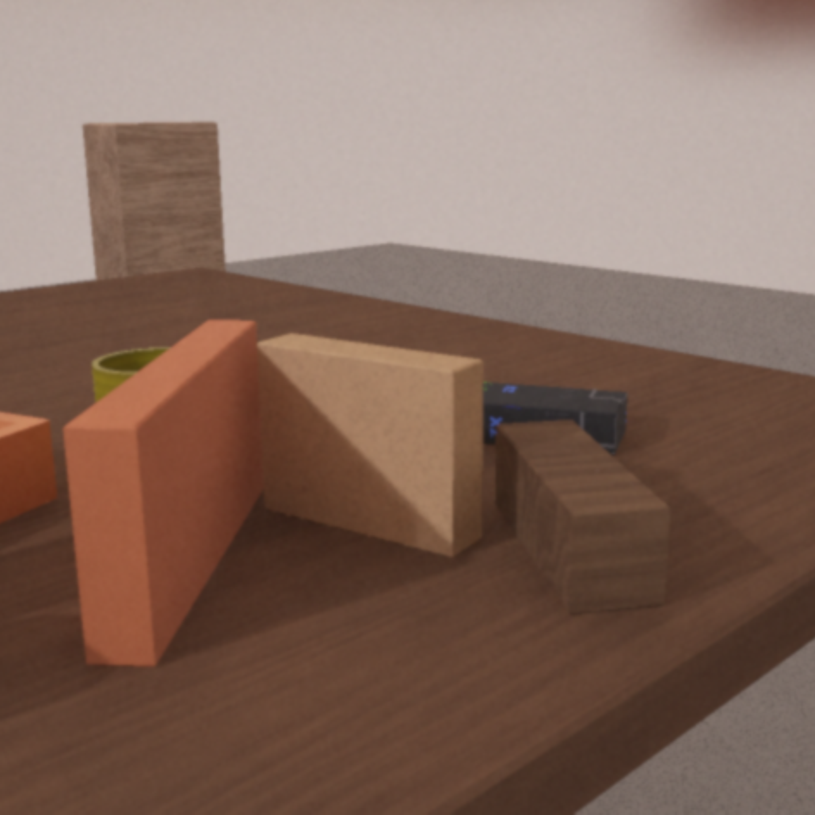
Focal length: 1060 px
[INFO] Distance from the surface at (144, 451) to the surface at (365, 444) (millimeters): 114
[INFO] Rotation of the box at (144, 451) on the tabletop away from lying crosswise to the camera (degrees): 85
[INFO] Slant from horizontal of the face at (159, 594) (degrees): 90
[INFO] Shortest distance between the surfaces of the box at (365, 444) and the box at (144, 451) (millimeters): 5
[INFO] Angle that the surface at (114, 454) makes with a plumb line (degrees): 0
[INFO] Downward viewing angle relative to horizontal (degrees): 16
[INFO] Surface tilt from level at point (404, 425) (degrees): 90
